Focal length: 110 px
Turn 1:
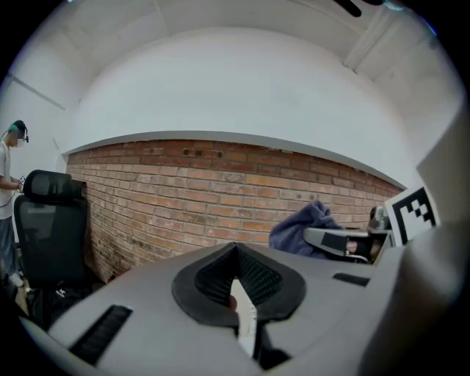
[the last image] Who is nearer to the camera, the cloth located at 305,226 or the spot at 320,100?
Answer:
the cloth located at 305,226
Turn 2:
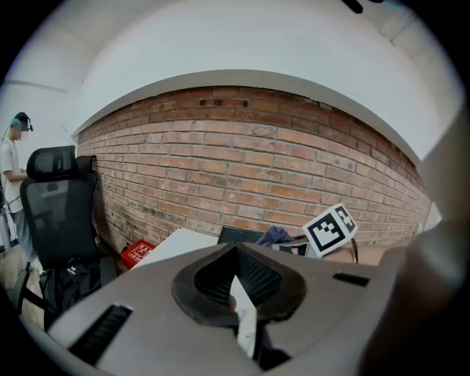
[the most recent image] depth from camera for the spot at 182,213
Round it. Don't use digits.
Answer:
fifty-three centimetres
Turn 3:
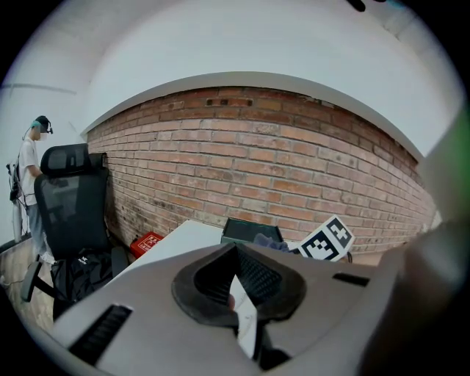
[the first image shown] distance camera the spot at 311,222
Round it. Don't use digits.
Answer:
fifteen centimetres
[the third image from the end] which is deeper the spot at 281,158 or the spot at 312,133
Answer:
the spot at 281,158
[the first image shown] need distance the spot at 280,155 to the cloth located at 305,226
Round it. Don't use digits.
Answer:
fifty centimetres
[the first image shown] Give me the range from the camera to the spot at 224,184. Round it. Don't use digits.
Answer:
fifty-seven centimetres
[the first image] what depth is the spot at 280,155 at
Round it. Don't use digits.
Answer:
fifty-eight centimetres
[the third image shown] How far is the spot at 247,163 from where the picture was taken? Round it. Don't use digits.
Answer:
forty-nine centimetres
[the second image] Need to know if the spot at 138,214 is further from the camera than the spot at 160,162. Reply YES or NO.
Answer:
YES
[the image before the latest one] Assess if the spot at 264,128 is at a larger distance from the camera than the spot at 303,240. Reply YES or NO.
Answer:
YES
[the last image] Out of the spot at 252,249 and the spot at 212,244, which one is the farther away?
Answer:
the spot at 212,244
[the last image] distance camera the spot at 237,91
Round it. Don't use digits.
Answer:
forty-three centimetres
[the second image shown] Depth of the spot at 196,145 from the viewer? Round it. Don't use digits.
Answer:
forty-seven centimetres
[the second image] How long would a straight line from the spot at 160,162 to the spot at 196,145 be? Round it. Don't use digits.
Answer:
twenty-two centimetres
